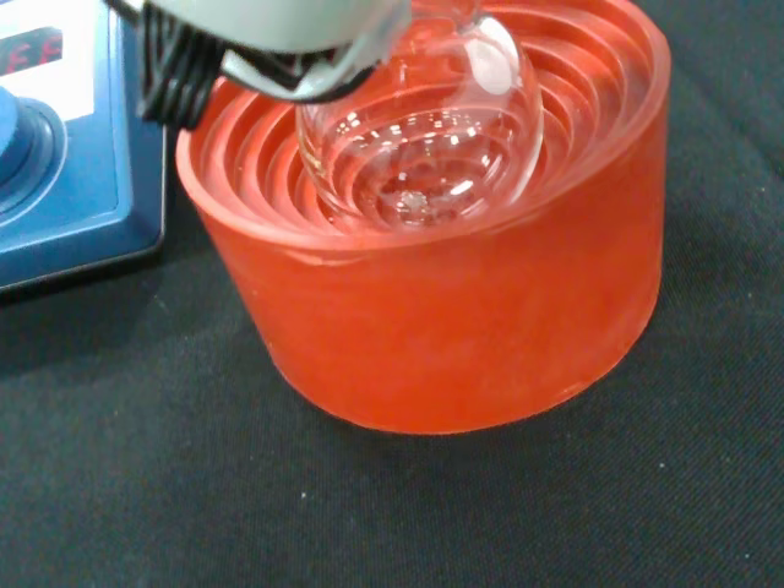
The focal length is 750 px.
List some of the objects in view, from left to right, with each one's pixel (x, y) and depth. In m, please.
- blue hotplate stirrer: [82, 178], 0.189 m
- clear glass flask: [450, 126], 0.143 m
- orange flask stand: [504, 315], 0.124 m

